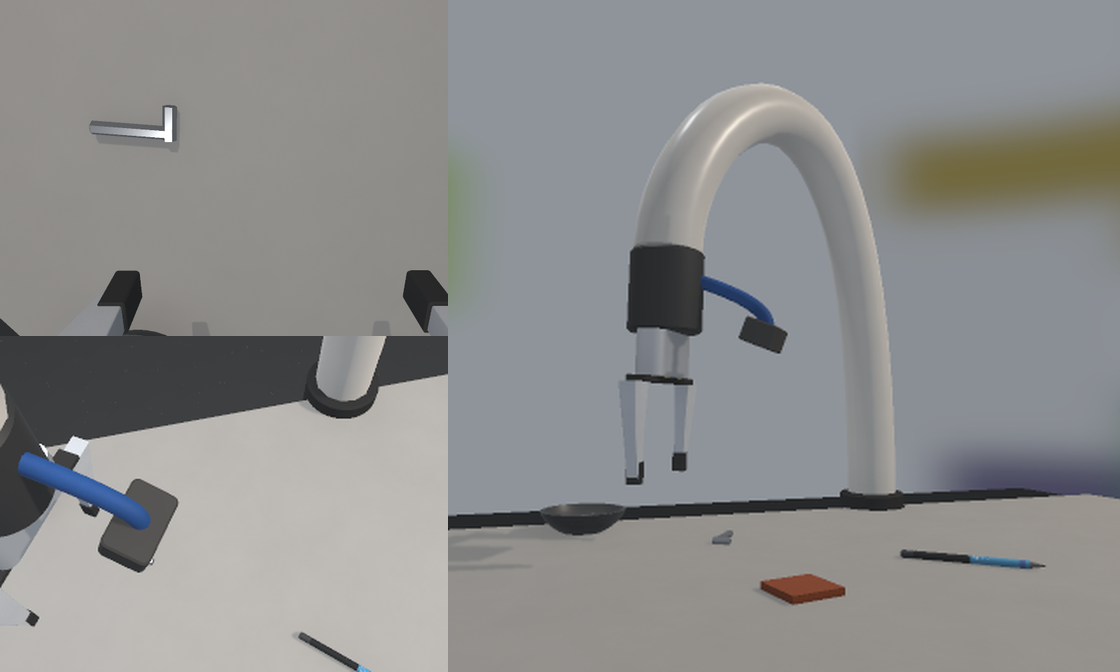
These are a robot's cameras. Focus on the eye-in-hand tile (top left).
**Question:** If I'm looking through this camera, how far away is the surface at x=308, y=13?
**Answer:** The depth is 0.174m.

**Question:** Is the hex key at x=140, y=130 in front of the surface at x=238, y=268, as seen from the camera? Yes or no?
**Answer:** Yes

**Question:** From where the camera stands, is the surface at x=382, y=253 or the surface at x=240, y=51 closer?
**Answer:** Going with the surface at x=240, y=51.

